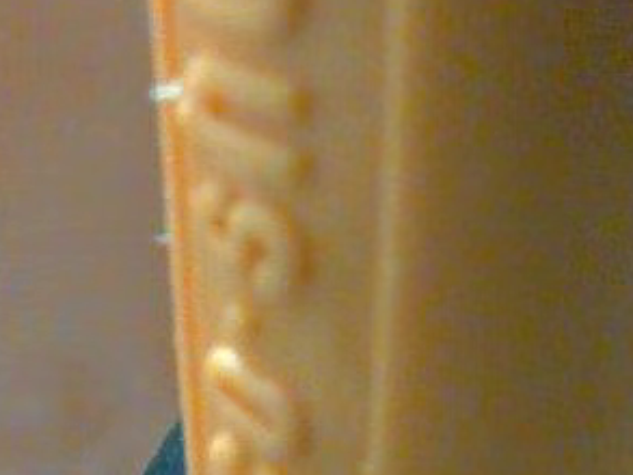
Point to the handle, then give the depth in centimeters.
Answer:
(504, 227), 5.0 centimeters

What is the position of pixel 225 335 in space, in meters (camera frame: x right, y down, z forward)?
(-0.007, 0.007, 0.063)

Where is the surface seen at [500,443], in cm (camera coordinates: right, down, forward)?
(1.2, 1.3, 5.5)

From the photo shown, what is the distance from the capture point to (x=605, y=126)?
4.7 centimetres

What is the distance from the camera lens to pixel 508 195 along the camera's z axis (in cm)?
4.9

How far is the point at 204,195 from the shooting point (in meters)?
0.060

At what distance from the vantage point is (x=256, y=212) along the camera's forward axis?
0.187 ft

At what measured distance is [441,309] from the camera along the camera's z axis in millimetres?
52

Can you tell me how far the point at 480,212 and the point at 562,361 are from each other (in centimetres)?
1.1

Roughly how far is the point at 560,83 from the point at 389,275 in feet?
0.049

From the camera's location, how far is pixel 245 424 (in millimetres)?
64

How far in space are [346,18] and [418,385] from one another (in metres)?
0.023

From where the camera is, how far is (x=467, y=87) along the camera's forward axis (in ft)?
0.154

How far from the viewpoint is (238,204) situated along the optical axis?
0.058 metres
